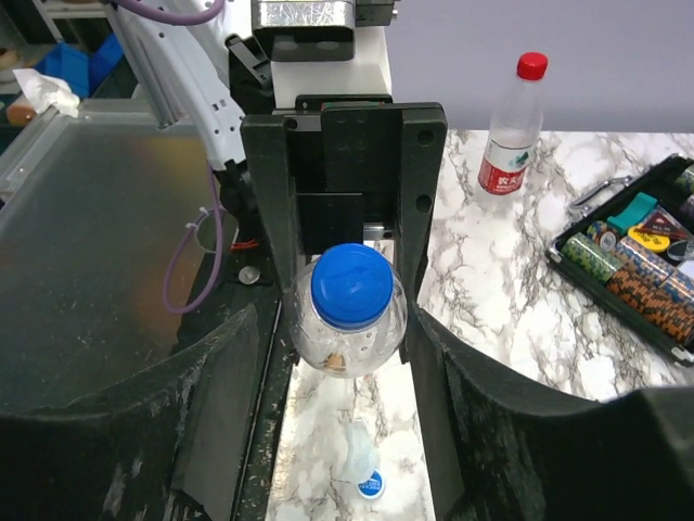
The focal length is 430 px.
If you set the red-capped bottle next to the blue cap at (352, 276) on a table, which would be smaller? blue cap
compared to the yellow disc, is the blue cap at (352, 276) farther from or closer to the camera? closer
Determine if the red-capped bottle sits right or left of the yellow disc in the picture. left
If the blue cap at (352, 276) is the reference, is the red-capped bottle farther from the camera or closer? farther
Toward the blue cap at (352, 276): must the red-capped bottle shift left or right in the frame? left
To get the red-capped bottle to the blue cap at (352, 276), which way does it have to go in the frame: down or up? down
